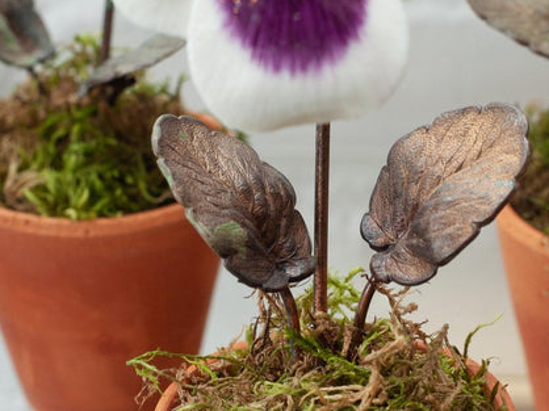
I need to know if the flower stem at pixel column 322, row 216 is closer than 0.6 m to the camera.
yes
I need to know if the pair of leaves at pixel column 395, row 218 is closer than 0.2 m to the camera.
no
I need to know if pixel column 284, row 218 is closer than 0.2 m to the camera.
no
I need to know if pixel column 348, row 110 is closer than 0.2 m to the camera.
no
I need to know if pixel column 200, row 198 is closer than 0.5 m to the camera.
yes
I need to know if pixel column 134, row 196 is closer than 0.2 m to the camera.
no
